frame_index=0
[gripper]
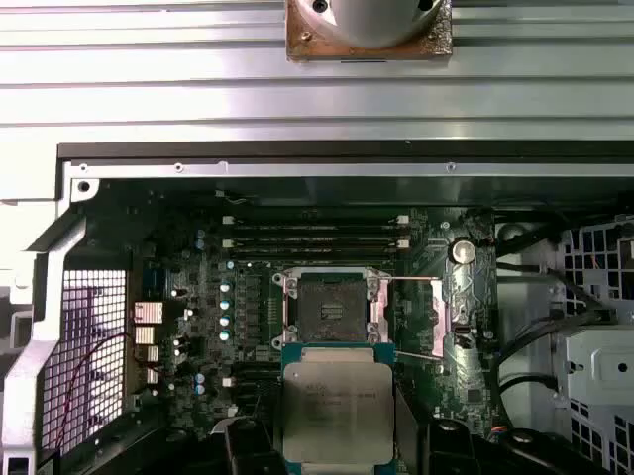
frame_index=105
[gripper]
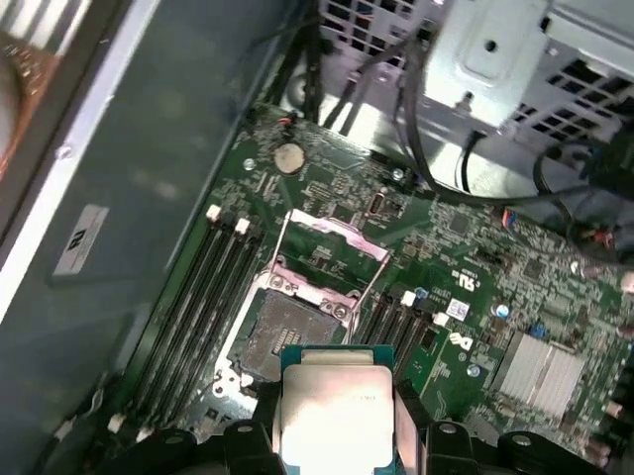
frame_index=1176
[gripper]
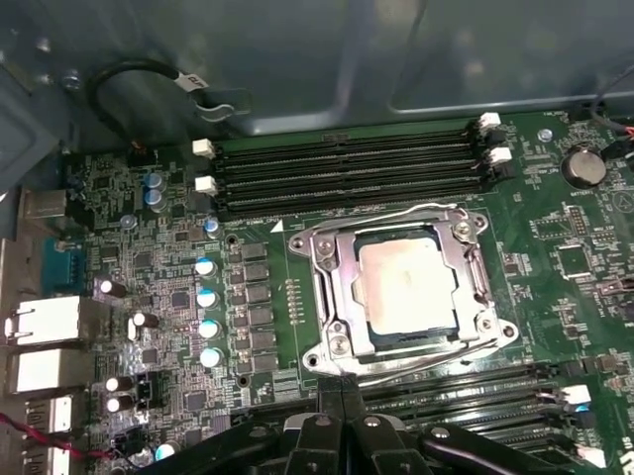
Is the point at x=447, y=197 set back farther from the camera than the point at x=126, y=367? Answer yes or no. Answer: yes
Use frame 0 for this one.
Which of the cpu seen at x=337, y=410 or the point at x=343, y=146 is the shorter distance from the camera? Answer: cpu seen at x=337, y=410
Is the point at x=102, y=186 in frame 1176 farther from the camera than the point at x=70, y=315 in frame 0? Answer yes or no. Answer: no
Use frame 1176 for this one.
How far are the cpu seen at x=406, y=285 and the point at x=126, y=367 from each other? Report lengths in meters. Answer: 0.132
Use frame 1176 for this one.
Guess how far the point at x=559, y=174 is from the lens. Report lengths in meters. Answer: 0.214
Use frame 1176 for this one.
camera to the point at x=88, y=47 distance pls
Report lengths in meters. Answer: 0.143
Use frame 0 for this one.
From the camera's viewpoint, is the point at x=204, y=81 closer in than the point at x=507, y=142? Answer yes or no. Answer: no
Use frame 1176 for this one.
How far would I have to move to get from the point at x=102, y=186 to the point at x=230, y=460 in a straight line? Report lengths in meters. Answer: 0.159
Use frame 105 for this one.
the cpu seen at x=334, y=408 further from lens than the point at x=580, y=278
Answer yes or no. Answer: no
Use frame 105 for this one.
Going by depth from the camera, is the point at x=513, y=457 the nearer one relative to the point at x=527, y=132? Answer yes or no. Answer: yes
